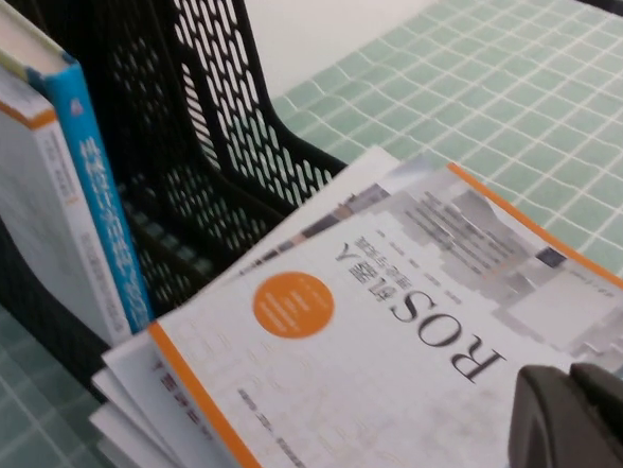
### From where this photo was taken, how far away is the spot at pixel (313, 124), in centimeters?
74.7

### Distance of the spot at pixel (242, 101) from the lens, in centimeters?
55.8

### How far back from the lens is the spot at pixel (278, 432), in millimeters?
352

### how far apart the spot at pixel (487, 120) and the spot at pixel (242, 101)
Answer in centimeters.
31.9

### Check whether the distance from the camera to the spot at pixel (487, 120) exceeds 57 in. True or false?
false

